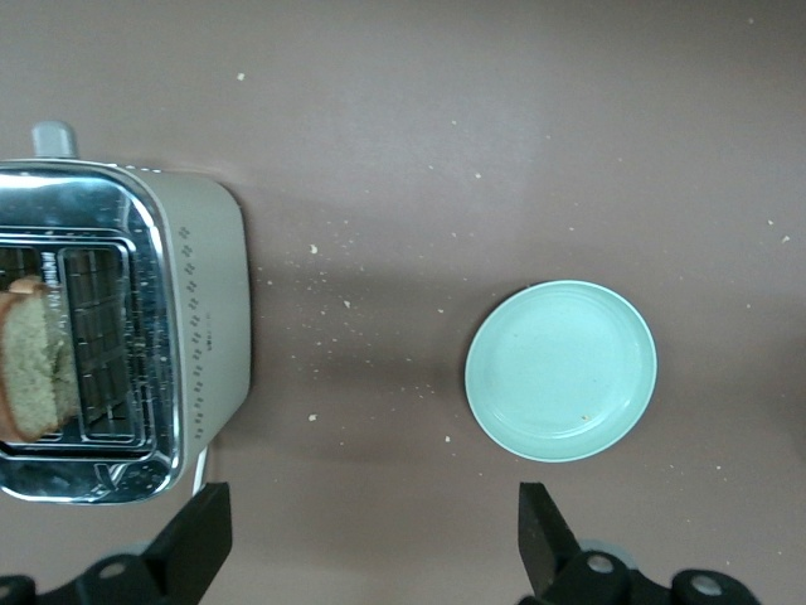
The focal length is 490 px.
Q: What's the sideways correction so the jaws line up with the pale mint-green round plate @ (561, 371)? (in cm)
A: right 17.5 cm
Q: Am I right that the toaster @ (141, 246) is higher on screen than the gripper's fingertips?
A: yes
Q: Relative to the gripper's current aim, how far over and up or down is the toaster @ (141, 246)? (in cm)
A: left 16.4 cm / up 8.9 cm
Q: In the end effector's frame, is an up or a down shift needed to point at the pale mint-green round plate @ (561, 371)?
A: down
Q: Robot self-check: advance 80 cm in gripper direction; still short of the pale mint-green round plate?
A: no
